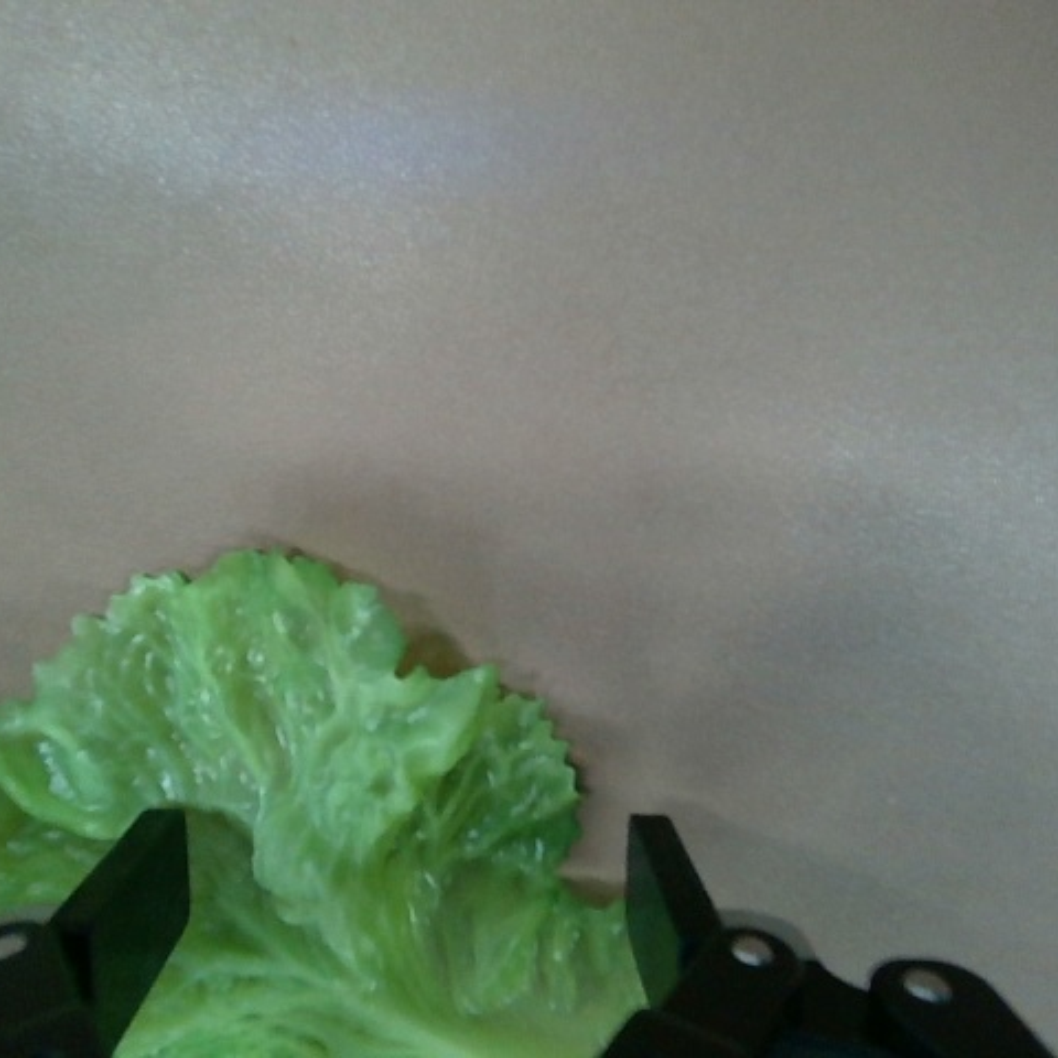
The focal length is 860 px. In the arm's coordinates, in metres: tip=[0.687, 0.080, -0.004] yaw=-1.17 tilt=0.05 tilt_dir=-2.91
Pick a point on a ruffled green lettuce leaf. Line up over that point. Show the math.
Ruffled green lettuce leaf: at (314, 772)
Where the gripper would land: (414, 843)
Offset right in the picture ≈ -0.015 m
Offset up in the picture ≈ 0.025 m
Picture right, in the arm's axes = (cos(yaw), sin(yaw)) = (cos(-1.17), sin(-1.17)) = (0.390, -0.921)
Picture up, in the arm's axes = (-sin(yaw), cos(yaw)) = (0.921, 0.390)
Move = offset right × picture right + offset up × picture up = -0.015 × (0.390, -0.921) + 0.025 × (0.921, 0.390) = (0.017, 0.024) m
Target = tip + move = (0.687, 0.080) + (0.017, 0.024) = (0.704, 0.104) m
Distance to move = √(0.017² + 0.024²) = 0.029 m
Lined up already (within 0.02 m)? 0.029 ≥ 0.02, so no
